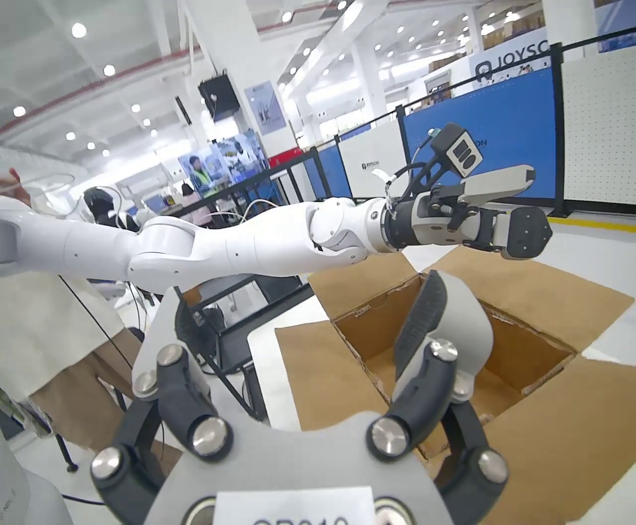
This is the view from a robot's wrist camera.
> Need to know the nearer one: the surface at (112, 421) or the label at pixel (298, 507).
The label at pixel (298, 507)
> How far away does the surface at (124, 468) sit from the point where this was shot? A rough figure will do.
6 cm
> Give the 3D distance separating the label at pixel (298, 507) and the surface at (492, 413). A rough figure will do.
50 cm
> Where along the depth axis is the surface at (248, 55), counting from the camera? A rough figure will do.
326 cm
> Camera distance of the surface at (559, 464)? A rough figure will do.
20 cm
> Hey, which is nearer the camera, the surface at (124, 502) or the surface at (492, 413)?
The surface at (124, 502)
